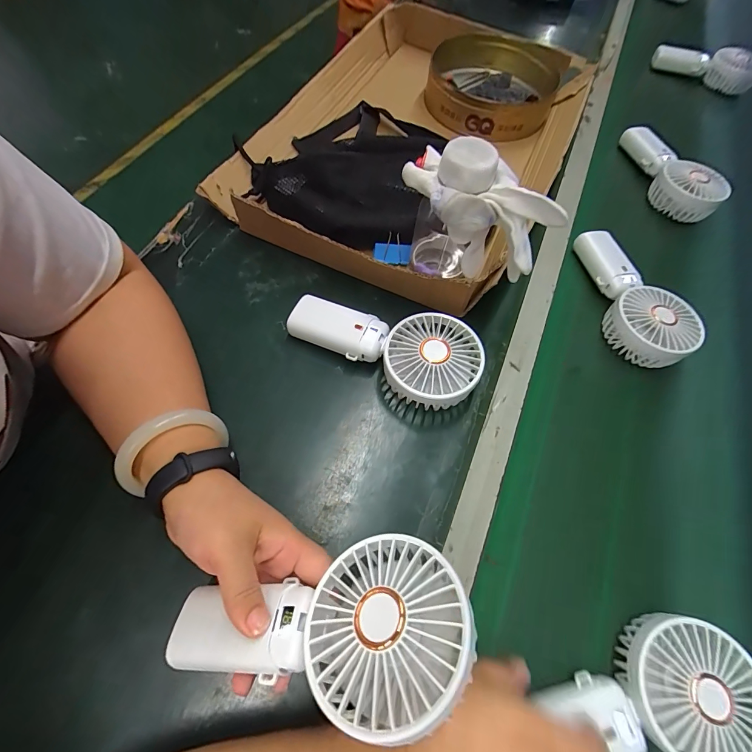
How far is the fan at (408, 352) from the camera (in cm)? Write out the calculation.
Opposite edges: (288, 316), (481, 376)
Actual span: about 19.1 cm
Span in the image = sqrt((481 - 288)^2 + (376 - 316)^2) = 202 px
Focal length: about 360 px
Distance from the camera = focal length * actual span / span in the image = 360 * 19.1 / 202 = 34.0 cm
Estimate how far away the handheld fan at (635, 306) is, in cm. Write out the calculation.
Opposite edges: (573, 241), (697, 350)
Actual span: about 19.2 cm
Span in the image = sqrt((697 - 573)^2 + (350 - 241)^2) = 165 px
Distance from the camera = focal length * actual span / span in the image = 360 * 19.2 / 165 = 41.9 cm
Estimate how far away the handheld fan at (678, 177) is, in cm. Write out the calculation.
Opposite edges: (620, 135), (725, 201)
Actual span: about 18.3 cm
Span in the image = sqrt((725 - 620)^2 + (201 - 135)^2) = 124 px
Distance from the camera = focal length * actual span / span in the image = 360 * 18.3 / 124 = 53.1 cm
